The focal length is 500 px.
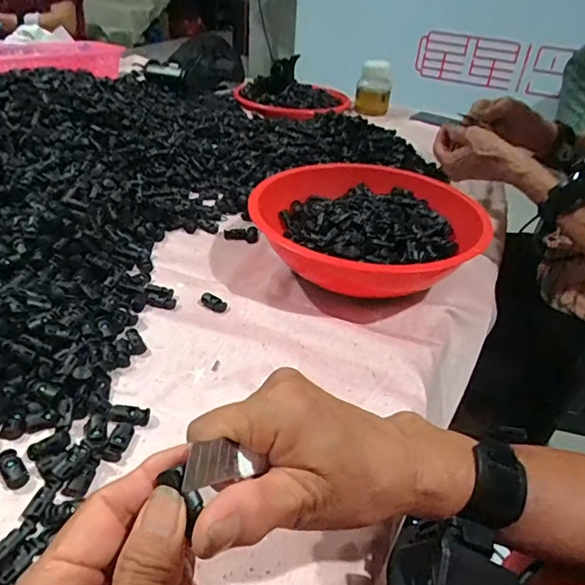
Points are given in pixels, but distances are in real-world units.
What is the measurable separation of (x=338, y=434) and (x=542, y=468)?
0.14m

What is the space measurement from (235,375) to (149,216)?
258mm

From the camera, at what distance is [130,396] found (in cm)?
38.9

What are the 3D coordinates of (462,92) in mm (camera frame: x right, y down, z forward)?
(723, -851, 2114)

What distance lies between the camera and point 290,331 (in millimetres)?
461

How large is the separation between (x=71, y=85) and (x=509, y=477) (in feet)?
2.40

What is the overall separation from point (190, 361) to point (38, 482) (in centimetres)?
14.4

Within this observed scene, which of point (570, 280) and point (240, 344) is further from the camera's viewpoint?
point (570, 280)

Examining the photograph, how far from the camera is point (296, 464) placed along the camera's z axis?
222 mm

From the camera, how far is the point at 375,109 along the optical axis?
1.12 m

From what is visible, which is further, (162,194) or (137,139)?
(137,139)

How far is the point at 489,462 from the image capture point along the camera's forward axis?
0.27m

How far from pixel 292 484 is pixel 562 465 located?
0.18 m

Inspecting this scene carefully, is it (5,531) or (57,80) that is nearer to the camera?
(5,531)

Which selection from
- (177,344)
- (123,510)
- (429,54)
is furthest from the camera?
(429,54)

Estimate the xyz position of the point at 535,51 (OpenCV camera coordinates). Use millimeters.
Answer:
(813, -804, 1655)

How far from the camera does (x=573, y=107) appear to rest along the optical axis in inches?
65.67

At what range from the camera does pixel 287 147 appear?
69.9cm

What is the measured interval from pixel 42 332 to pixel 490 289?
0.46m

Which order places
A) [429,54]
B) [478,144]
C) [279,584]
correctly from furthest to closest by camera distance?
1. [429,54]
2. [478,144]
3. [279,584]

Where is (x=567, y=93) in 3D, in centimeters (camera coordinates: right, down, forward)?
(88.4, -63.9, 159.3)

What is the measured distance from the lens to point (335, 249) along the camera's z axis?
506mm

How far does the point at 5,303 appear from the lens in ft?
1.38
